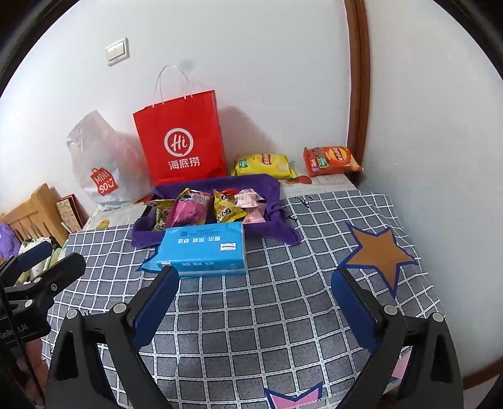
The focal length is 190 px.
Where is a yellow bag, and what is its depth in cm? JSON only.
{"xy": [264, 165], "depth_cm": 56.8}
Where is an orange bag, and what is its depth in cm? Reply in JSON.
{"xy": [330, 160], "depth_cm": 58.2}
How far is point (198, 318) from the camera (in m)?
0.27
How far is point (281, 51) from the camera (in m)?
0.44
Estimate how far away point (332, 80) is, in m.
0.51
